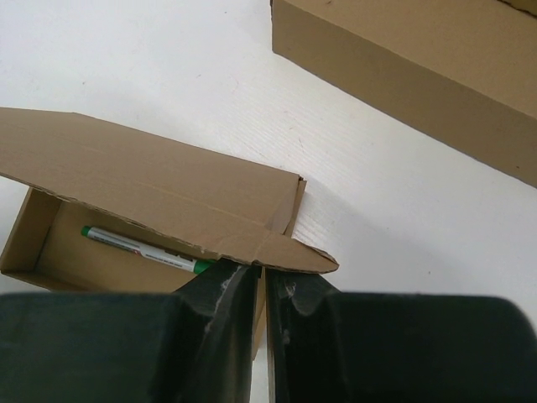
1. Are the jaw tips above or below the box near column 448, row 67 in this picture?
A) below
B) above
A
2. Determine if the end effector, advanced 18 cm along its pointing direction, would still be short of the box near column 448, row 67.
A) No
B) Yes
A
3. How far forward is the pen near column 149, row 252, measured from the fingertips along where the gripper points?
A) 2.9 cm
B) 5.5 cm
B
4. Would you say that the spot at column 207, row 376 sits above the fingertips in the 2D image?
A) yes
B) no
B
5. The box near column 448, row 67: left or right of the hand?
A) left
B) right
B
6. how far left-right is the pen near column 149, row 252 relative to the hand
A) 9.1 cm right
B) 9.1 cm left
B
